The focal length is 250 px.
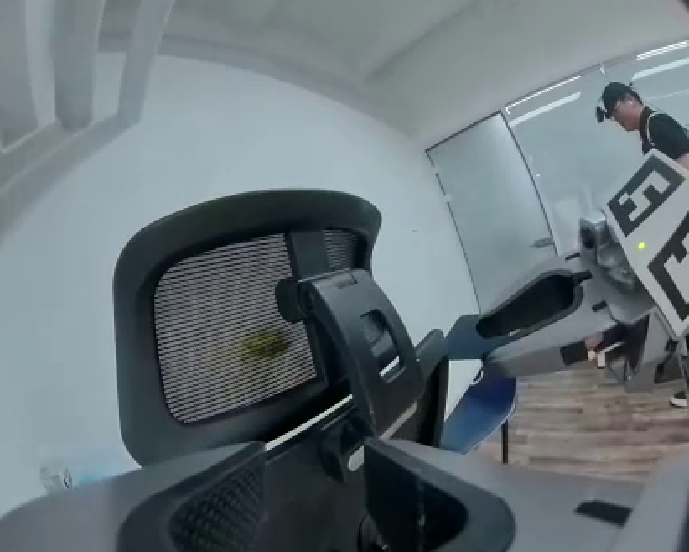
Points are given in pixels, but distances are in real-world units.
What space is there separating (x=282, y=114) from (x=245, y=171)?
1.730 feet

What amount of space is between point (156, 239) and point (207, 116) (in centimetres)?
121.7

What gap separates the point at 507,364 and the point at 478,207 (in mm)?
2508

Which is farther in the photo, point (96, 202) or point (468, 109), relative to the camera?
point (468, 109)

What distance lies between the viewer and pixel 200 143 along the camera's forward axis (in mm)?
924

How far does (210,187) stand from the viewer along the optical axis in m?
0.915

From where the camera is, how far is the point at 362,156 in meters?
1.715

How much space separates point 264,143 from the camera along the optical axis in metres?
1.162

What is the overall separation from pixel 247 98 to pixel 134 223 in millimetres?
926

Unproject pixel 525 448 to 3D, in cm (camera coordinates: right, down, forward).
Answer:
(106.5, 92.4, 110.2)

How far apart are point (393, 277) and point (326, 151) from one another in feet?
2.819

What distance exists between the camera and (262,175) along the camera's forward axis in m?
1.107

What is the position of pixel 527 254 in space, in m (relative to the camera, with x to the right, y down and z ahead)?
(1.704, -0.239, 2.171)

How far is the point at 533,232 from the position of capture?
83.46 inches

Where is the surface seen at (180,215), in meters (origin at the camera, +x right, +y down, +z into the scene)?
(-0.095, -0.038, 0.131)

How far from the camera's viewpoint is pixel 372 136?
75.35 inches

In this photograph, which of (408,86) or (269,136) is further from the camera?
(408,86)

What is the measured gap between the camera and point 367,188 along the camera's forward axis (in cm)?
164.2

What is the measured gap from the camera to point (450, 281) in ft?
7.048

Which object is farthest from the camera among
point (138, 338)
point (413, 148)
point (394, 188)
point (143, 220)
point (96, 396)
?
point (413, 148)

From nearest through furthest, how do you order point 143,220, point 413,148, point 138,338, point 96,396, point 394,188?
point 138,338 < point 96,396 < point 143,220 < point 394,188 < point 413,148

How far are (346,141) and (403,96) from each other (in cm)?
139.1

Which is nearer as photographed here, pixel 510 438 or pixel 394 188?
pixel 510 438
